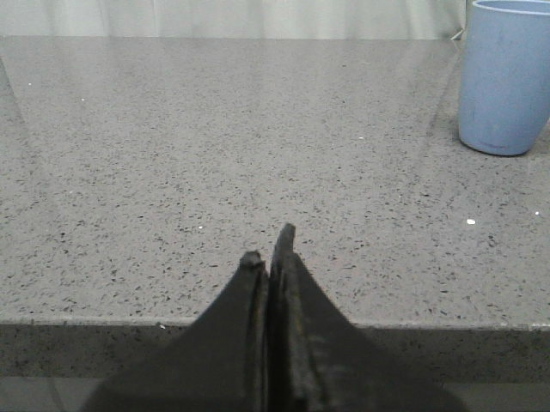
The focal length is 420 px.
Depth of the surface at column 237, row 299 from the viewer? A rough figure will do.
Answer:
~9 cm
For this image, is the surface at column 392, row 336 less than 40 cm away from the camera?
Answer:
yes
Distance of the surface at column 333, row 386 from the lens? A rough figure will do.
Answer:
~6 cm
40 cm: is the surface at column 207, row 246 farther than that from the camera?
Answer:
no
